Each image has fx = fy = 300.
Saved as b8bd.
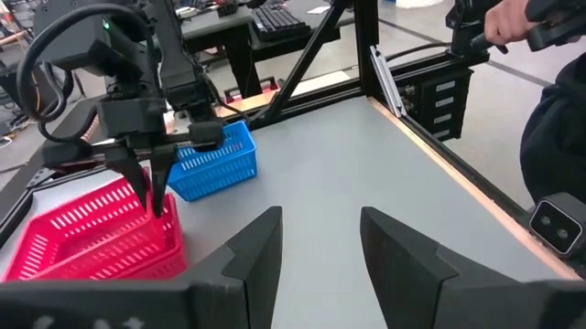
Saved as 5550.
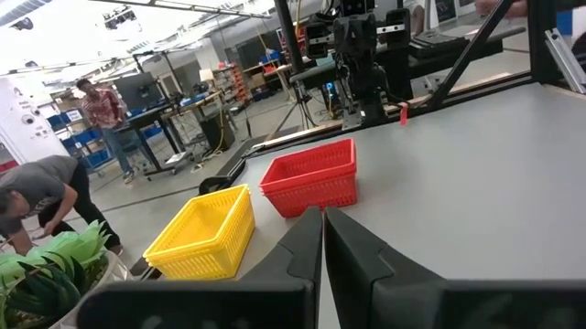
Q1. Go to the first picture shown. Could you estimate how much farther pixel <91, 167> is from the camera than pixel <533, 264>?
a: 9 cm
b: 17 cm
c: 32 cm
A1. c

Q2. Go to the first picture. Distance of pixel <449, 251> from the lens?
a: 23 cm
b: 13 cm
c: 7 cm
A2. c

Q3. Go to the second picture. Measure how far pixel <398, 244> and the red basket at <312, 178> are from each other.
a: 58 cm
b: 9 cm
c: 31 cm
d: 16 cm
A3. d

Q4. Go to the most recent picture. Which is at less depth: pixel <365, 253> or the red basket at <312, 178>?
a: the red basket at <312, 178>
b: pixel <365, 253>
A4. b

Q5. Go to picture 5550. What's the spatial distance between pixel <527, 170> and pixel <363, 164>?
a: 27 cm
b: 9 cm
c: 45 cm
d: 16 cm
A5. a

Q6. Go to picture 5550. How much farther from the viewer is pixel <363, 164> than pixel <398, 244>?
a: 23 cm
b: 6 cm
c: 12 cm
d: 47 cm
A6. a

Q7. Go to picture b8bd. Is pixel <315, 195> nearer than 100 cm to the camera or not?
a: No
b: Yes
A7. b

